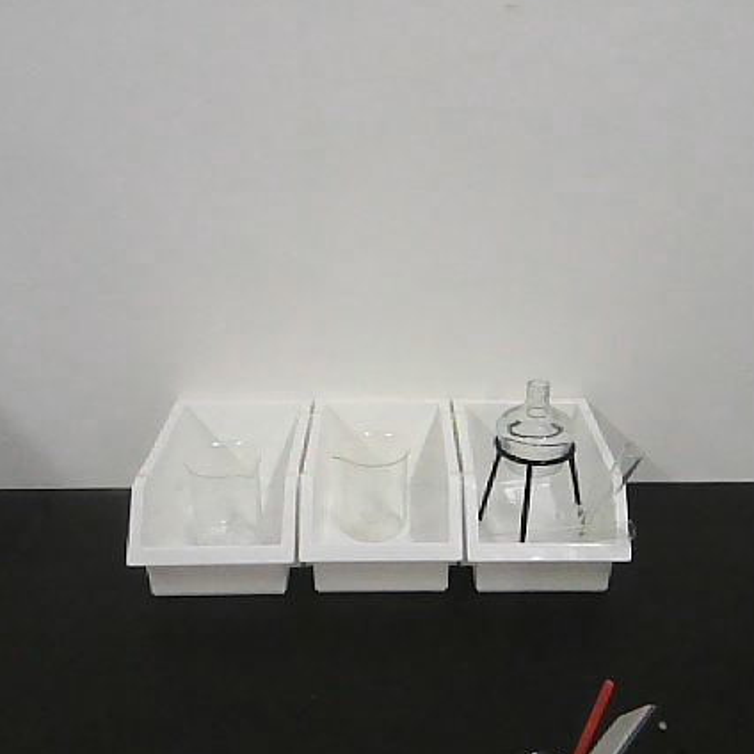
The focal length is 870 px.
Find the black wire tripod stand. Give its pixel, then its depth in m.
(527, 463), 0.860 m
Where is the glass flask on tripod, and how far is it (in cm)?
(534, 440), 88.5 cm
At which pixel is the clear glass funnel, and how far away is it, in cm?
(605, 463), 88.8 cm
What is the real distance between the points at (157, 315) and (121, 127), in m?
0.197
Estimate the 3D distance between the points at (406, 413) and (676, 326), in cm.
31.7
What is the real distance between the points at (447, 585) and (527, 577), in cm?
7.8
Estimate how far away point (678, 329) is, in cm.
97.7
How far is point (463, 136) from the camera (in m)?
0.887
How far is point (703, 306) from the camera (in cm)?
96.9
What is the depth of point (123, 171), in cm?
90.1
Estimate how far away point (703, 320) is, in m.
0.975
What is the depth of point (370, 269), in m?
0.946
